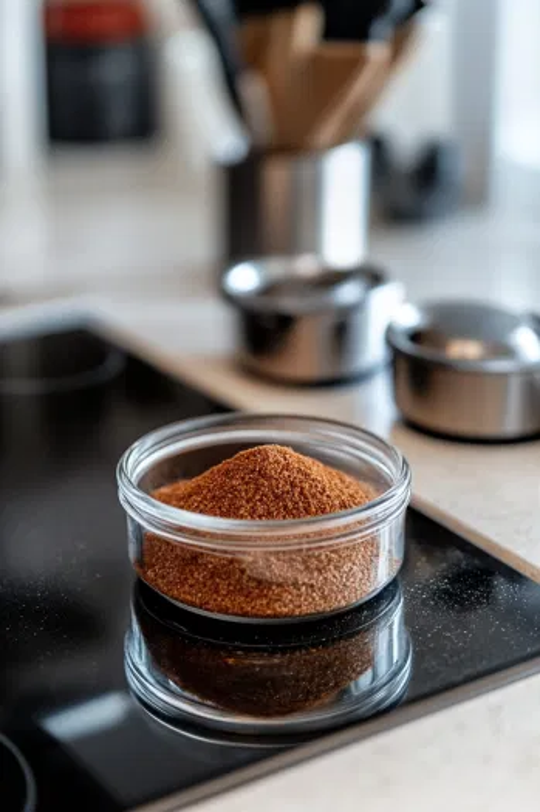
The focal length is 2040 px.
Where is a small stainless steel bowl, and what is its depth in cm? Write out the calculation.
Location: (310, 317)
Opposite edges: (228, 300), (387, 325)
Apparent span = √((387 − 228)² + (325 − 300)²) = 161 px
True span ≈ 9.4 cm
Depth = focal length × true span / apparent span = 2040 × 9.4 / 161 = 119.1 cm
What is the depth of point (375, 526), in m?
0.915
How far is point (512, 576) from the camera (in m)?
0.961
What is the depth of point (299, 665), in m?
0.887
